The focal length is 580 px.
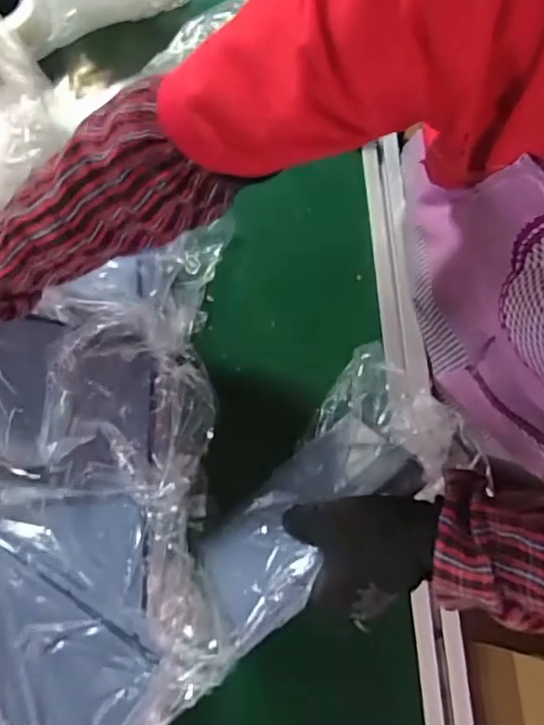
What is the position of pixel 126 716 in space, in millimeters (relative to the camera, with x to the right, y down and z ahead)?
(-120, 265, 525)

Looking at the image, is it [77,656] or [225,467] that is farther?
[225,467]

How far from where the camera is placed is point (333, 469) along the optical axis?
569mm

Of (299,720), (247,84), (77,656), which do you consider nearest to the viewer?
(247,84)

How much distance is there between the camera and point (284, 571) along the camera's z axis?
492 millimetres

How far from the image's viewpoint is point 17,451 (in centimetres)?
52.2

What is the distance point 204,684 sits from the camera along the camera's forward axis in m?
0.531

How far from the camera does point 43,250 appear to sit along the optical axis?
1.272 ft

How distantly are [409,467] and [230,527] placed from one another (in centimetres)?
17.6

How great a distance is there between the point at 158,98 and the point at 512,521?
0.345 m

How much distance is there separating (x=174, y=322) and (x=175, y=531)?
18.6 cm

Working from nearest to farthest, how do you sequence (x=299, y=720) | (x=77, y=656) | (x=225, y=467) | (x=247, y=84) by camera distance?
(x=247, y=84) → (x=77, y=656) → (x=299, y=720) → (x=225, y=467)

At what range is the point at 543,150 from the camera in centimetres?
23.6

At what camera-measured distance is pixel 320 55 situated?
22.3cm

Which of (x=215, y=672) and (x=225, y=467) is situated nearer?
(x=215, y=672)

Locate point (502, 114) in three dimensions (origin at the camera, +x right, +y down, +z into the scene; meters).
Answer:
(0.093, -0.102, 0.227)

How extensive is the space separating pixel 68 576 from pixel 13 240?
30.9 cm

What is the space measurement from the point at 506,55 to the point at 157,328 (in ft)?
1.397

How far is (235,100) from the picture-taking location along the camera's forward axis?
0.264m

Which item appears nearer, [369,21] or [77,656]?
[369,21]

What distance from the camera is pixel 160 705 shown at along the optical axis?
20.74 inches

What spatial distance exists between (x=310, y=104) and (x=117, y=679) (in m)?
0.479

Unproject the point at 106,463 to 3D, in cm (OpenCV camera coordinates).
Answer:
(-15.6, 8.4, 55.3)
